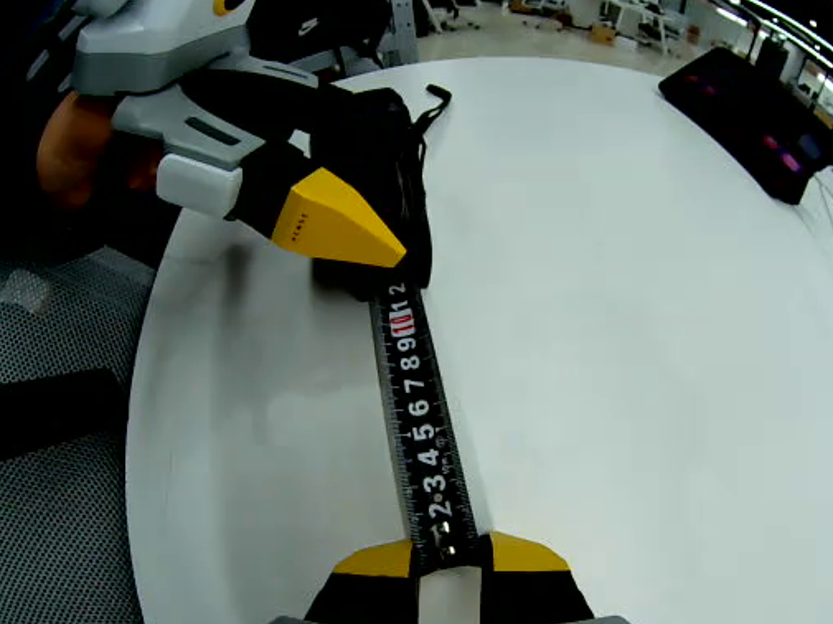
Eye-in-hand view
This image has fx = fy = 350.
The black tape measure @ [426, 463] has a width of 2 cm.
